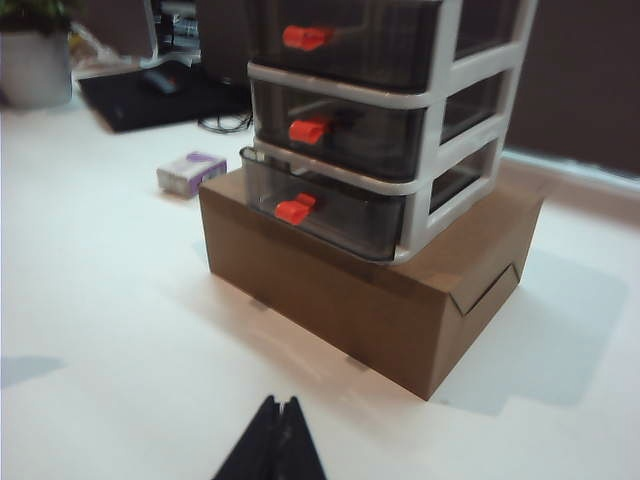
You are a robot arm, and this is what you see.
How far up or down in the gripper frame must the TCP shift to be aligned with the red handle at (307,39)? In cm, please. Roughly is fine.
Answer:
up by 5 cm
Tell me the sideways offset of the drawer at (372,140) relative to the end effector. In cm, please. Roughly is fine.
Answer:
right by 3 cm
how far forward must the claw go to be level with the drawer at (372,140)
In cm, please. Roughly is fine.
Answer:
18 cm
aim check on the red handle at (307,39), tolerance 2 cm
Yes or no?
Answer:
no
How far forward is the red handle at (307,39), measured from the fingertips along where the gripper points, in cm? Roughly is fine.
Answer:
20 cm
